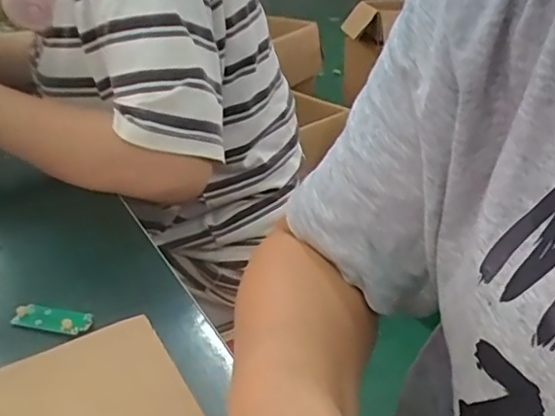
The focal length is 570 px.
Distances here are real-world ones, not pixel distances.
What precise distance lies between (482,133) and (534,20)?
4.9cm

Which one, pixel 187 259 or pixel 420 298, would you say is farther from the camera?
pixel 187 259

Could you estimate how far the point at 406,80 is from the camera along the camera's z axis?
0.255 m

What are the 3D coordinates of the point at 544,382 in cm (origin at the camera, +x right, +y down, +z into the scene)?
(8.8, 5.8, 18.6)

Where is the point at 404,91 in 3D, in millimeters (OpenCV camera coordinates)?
(58, -53, 258)

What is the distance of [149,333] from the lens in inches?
13.69

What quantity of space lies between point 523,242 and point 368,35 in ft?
7.348

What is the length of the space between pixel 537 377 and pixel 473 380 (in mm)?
33

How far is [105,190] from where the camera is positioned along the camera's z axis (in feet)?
1.700

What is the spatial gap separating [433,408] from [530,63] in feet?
0.735

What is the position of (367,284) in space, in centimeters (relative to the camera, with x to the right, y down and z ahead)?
(4.8, 4.0, 30.2)

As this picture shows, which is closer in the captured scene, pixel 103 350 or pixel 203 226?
pixel 103 350

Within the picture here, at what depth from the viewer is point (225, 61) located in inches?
23.87

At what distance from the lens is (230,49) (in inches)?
23.90

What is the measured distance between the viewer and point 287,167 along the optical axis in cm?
73.3

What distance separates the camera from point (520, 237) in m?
0.202

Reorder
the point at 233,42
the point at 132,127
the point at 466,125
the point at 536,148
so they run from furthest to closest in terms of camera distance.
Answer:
1. the point at 233,42
2. the point at 132,127
3. the point at 466,125
4. the point at 536,148

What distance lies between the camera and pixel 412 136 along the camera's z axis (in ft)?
0.843

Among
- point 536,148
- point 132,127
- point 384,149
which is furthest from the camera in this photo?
point 132,127

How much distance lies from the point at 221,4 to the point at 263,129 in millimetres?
157

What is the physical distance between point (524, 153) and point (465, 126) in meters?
0.032

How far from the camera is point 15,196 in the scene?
529 millimetres

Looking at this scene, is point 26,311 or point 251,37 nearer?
point 26,311
